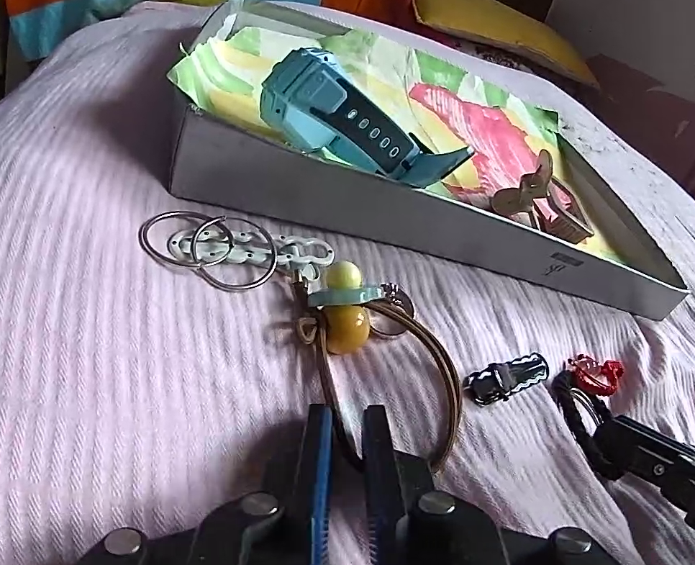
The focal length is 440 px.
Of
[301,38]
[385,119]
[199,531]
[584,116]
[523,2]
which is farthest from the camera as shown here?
[523,2]

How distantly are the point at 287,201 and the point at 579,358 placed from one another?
0.530 ft

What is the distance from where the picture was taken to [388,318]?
0.510ft

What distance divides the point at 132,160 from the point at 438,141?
0.733 ft

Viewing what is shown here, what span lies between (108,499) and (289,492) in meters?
0.036

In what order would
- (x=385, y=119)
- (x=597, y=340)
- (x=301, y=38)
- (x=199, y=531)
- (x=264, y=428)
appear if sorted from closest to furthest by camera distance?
1. (x=199, y=531)
2. (x=264, y=428)
3. (x=385, y=119)
4. (x=597, y=340)
5. (x=301, y=38)

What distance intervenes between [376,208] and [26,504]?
0.147 metres

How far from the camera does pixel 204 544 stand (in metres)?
0.060

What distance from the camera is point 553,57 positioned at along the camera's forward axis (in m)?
1.140

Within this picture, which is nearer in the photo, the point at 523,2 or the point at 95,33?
the point at 95,33

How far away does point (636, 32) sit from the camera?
3.769ft

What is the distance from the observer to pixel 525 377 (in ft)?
0.542

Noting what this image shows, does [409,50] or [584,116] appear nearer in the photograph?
[409,50]

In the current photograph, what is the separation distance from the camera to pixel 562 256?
19.9 centimetres

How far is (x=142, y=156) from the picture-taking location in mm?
152

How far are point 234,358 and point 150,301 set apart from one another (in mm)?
28

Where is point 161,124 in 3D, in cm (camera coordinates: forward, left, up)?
(17.1, 8.0, 6.9)

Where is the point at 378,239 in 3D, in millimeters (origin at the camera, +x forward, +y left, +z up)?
(183, -13, 18)

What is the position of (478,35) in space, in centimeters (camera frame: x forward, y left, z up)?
(108.2, -37.1, 70.6)

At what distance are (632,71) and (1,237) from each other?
168.7 cm

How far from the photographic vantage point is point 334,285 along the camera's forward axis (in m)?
0.140

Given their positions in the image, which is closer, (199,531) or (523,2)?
(199,531)

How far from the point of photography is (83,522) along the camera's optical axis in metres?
0.063
